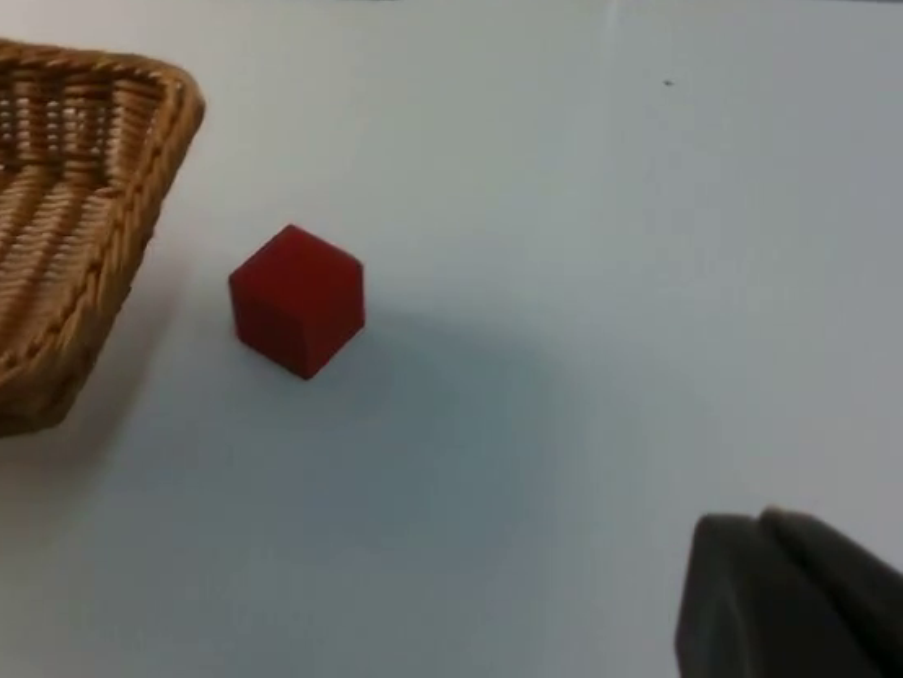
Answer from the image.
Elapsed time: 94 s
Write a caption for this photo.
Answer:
A red cube rests beside a woven basket on a pale surface.
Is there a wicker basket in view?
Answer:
Yes, part of a brown wicker basket is visible at the left edge.
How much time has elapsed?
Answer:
94 seconds
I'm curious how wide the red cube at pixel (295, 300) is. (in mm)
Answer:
About 67 millimeters across.
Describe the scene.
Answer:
A red cube sits on a plain, pale surface, with part of a brown woven basket to its left. Dark gripper fingers show in the bottom right corner.
